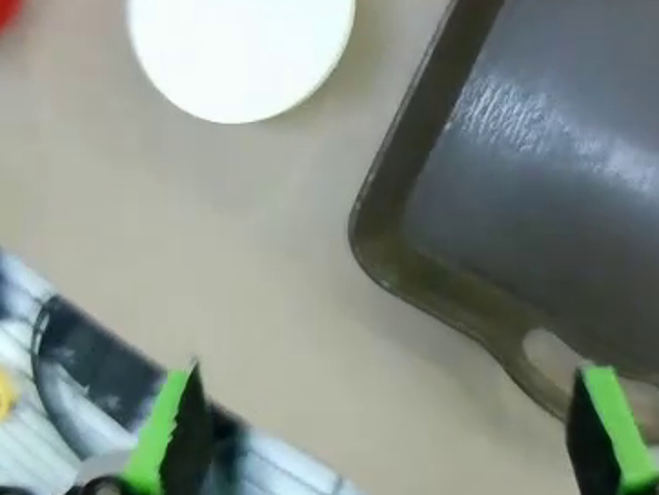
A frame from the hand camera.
Could you work out the distance between point [212, 277] and point [2, 11]? Give it in inches. Tell me briefly.
~8.7 in
How far does point [554, 255] lie from the point of view of this shot? Give it in inches. Tell me briefly.
About 12.0 in from the camera.
Estimate the distance from the camera to point [346, 339]. Give it in inches. Answer in a sentence.
Its depth is about 13.8 in.
Checking: how far is point [2, 11] from my camera right now? Give it in inches. Tell me briefly.
14.6 in, roughly.
What's the 3D distance point [536, 452] to point [554, 255]? Give it in inches. Tell me briefly.
Roughly 4.2 in in a straight line.
